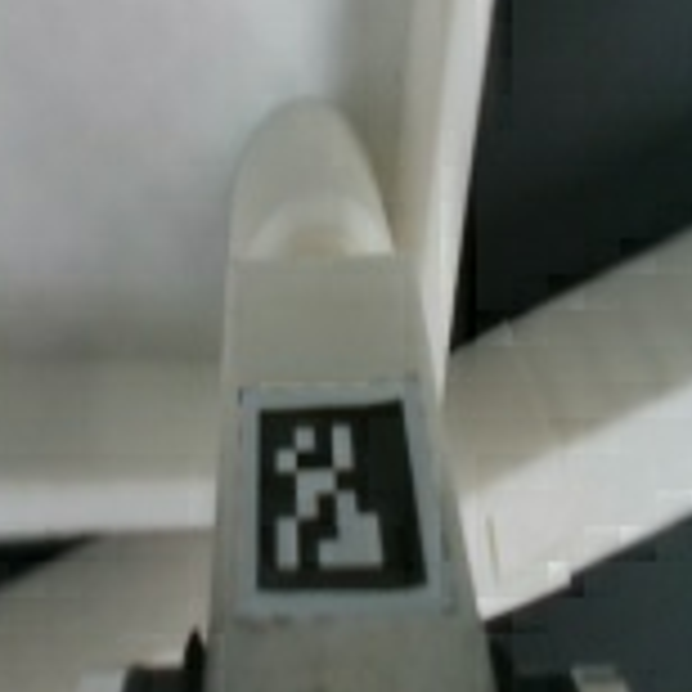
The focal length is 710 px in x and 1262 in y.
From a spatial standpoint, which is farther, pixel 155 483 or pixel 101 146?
pixel 155 483

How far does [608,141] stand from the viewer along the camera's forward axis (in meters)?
0.17

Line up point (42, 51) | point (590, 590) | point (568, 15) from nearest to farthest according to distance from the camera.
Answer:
1. point (42, 51)
2. point (568, 15)
3. point (590, 590)

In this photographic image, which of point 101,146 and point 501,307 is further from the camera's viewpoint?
point 501,307

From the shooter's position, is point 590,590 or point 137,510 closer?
point 137,510

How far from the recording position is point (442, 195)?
0.15 m

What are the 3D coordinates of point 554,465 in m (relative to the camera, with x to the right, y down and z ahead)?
(0.044, 0.014, 0.152)

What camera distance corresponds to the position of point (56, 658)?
0.16 metres

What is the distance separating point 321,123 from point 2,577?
0.10 metres

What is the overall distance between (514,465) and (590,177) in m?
0.04

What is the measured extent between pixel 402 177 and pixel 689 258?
70mm

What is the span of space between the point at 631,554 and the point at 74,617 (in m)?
0.15

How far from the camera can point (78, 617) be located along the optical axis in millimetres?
159

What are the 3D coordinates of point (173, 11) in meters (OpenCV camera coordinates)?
(-0.034, -0.037, 0.137)

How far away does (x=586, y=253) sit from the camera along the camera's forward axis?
174 millimetres

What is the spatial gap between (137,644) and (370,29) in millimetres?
88

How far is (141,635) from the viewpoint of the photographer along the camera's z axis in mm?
152

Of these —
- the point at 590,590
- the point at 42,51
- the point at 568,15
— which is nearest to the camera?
the point at 42,51

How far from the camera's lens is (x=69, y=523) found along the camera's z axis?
167 millimetres

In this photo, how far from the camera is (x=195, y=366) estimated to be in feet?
0.52

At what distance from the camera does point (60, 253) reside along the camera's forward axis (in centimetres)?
14.7

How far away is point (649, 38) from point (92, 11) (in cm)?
11.8

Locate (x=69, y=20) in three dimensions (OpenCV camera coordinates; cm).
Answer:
(-5.3, -3.5, 13.4)
